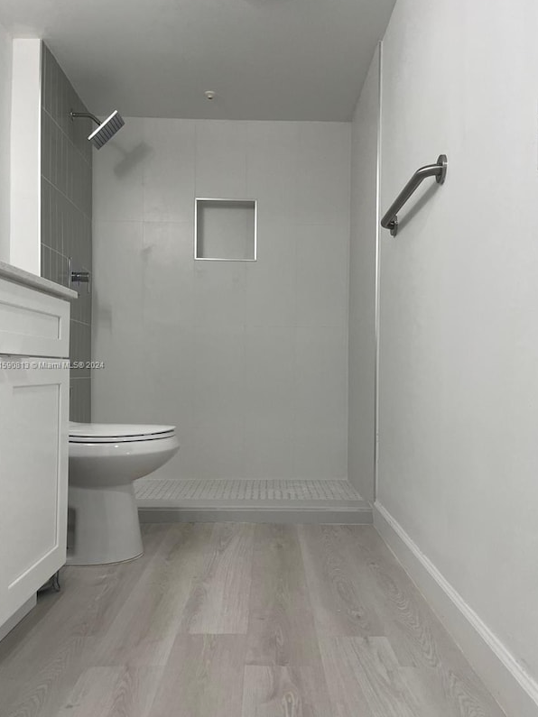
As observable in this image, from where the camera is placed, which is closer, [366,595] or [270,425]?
[366,595]

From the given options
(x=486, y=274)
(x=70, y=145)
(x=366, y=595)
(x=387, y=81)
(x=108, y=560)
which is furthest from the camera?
(x=70, y=145)

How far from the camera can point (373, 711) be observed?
1152 millimetres

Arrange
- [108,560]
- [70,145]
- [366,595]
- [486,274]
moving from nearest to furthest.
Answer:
[486,274] → [366,595] → [108,560] → [70,145]

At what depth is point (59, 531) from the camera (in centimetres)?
171

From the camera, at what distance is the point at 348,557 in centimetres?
218

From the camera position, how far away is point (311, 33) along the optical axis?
8.54 feet

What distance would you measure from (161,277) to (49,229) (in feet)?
2.78

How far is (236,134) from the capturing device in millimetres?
3558

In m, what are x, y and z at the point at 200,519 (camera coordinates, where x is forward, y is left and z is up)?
(2.72, 0.30, -0.70)

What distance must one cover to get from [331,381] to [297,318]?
0.40 metres

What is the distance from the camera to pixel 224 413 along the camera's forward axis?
3.52 metres

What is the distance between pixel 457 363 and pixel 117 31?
2042 mm

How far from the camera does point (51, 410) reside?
1.62 metres

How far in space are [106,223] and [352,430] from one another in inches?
70.1

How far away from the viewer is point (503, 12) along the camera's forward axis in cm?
128

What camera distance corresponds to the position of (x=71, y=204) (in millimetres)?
3115

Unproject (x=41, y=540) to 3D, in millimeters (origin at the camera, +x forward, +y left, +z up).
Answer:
(1569, 567, -456)

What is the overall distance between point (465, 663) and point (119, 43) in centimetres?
265

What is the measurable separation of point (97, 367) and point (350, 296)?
1.45m

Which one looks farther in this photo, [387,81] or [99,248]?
[99,248]

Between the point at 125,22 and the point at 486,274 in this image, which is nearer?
the point at 486,274

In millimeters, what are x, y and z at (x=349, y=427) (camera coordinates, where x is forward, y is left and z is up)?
(3472, -448, -386)
